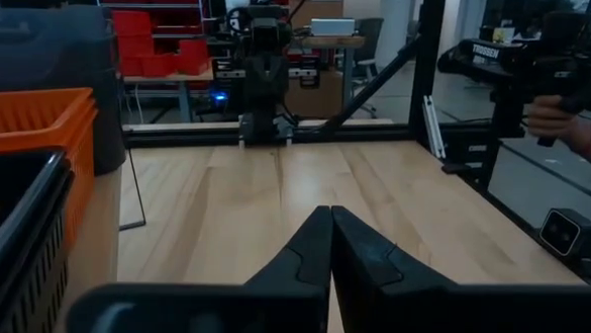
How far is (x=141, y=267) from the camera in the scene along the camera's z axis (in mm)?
394

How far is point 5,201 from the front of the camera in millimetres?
154

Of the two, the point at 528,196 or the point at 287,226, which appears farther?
the point at 528,196

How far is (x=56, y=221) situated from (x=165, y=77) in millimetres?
2246

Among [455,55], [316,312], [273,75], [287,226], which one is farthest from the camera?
[455,55]

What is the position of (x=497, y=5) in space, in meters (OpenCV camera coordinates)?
(2.768, -2.200, 4.354)

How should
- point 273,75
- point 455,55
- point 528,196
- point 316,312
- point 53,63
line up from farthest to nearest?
point 528,196 > point 455,55 > point 273,75 > point 53,63 > point 316,312

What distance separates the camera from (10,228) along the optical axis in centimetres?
11.3

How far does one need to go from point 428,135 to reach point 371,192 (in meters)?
0.268

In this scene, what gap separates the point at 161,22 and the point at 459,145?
400.3cm

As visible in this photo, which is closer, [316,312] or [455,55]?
[316,312]

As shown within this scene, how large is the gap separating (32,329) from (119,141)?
0.189 meters

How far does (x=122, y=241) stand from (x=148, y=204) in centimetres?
9.2

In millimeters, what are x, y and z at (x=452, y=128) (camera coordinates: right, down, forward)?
(397, -97, 813)

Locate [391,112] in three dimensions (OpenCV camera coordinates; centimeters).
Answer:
(105.4, -58.7, 355.4)

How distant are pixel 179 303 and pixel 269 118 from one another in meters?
0.723

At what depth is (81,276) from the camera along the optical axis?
0.182 meters

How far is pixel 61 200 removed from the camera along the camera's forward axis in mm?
145

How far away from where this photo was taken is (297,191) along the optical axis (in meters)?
0.562

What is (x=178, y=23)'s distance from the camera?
3865 millimetres

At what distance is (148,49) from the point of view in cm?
217.9

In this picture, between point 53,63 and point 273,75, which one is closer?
point 53,63

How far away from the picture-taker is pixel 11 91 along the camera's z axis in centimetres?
23.1
